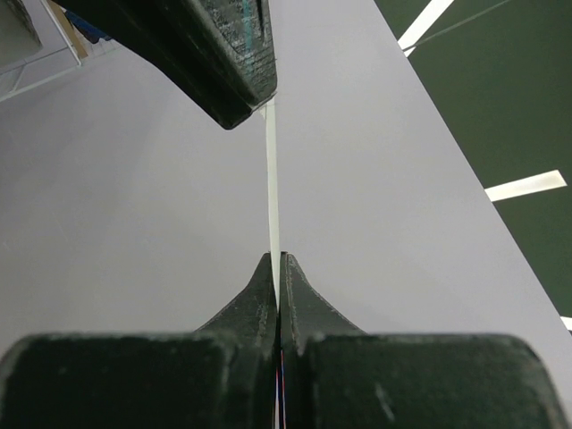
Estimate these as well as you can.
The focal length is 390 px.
- 400 millimetres — is the spot at pixel column 371, row 61 closer than that to the camera? Answer yes or no.
- No.
- From the camera, how far is the spot at pixel column 275, row 117?
- 692 millimetres.
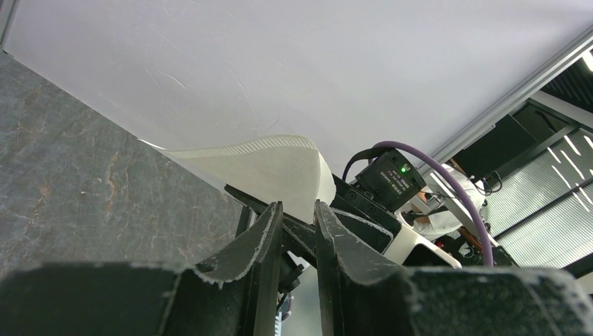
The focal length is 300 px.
- 1000 millimetres — is the spot at pixel column 317, row 75 closer than that to the camera? Answer yes or no.
- Yes.
- From the camera, how far is the spot at pixel column 563, row 154?
- 4233 millimetres.
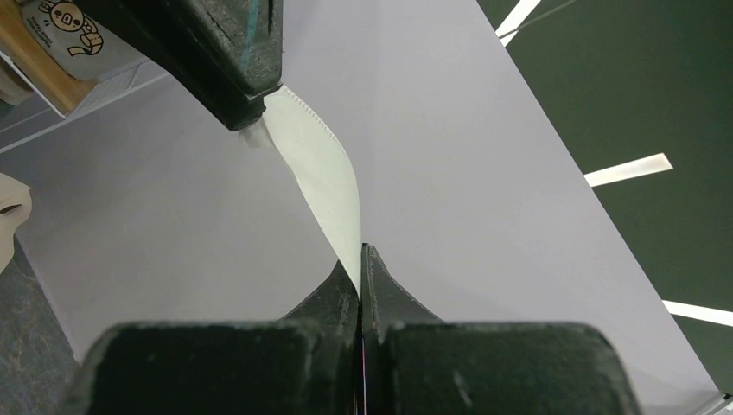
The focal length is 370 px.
- 2900 millimetres — is the spot at pixel column 701, row 136 closer than that to the camera? Answer yes or no.
- Yes.
- From the camera, how far is the spot at pixel column 91, row 374?
- 32 millimetres.
